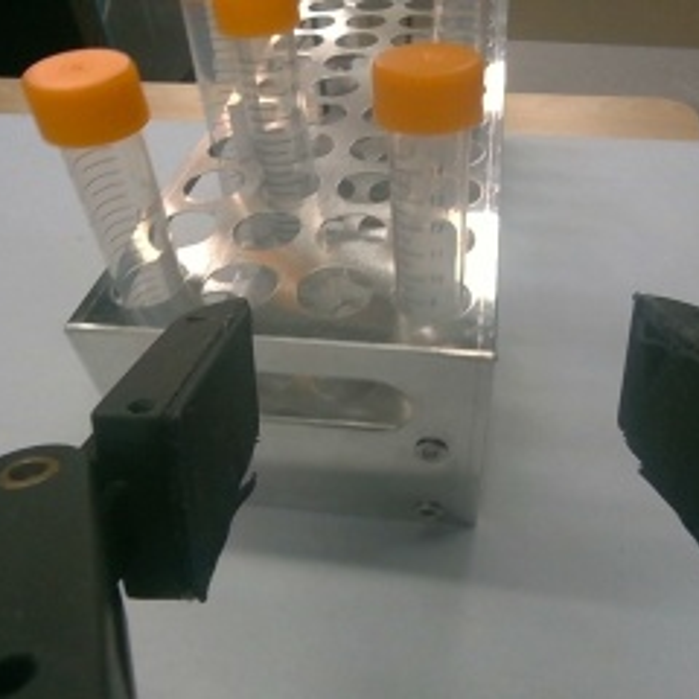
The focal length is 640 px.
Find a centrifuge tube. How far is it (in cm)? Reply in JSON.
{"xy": [429, 74], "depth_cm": 10.9}
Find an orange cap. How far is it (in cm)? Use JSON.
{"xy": [80, 85], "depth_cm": 11.3}
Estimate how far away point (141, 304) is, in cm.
15.2
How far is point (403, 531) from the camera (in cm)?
18.6
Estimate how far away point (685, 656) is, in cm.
15.9
